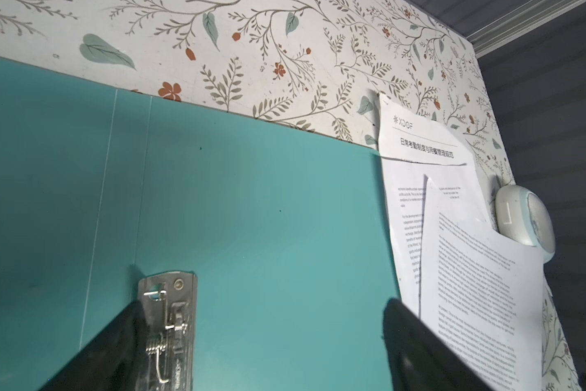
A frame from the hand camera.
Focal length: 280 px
<question>Looking through the camera, which side of the files at (465, 273) does the metal clip at (169, 321) not sit on, left or right?</question>
<answer>Right.</answer>
<question>Suppose the folder at (253, 209) is rotated so it points at the files at (465, 273). Does it then point left or right in the camera's view?</question>
<answer>Right.</answer>
<question>To get the folder at (253, 209) sharp after focusing on the files at (465, 273), would the focus have to move farther out?</question>
<answer>No.</answer>
<question>Which is nearer to bumping into the bottom border of the picture: the metal clip at (169, 321) or the folder at (253, 209)?</question>
<answer>The metal clip.</answer>
<question>If y coordinates were measured upward from the bottom edge of the photo, which of the folder at (253, 209) or the metal clip at (169, 321) would have the larger y?</question>
<answer>The folder.</answer>
